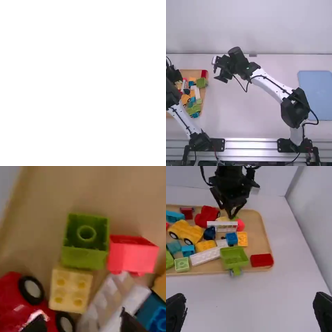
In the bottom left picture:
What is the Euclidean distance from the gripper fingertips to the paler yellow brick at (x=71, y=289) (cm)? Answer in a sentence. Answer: The paler yellow brick at (x=71, y=289) is located 3.9 cm from the end effector's fingertips.
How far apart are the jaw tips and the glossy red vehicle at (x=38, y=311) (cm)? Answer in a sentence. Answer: The separation between the fingertips and the glossy red vehicle at (x=38, y=311) measures 5.5 cm.
